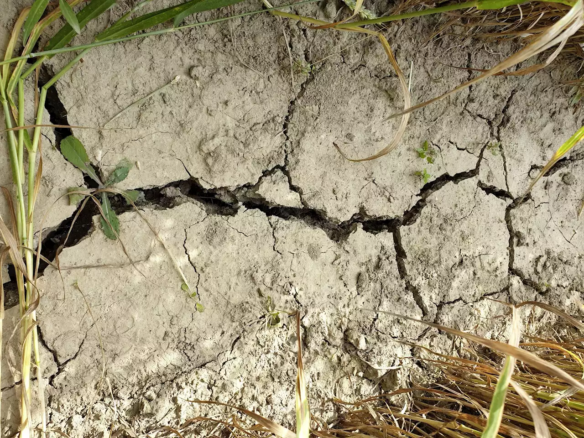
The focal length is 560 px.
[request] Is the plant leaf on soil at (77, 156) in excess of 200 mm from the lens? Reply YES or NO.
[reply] YES
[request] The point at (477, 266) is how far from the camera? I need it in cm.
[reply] 56.4 cm
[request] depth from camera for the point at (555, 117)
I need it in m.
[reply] 0.586 m
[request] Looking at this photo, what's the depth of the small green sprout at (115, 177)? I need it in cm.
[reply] 47.5 cm
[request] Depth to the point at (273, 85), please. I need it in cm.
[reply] 50.8 cm
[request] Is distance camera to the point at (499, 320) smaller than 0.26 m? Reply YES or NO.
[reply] NO
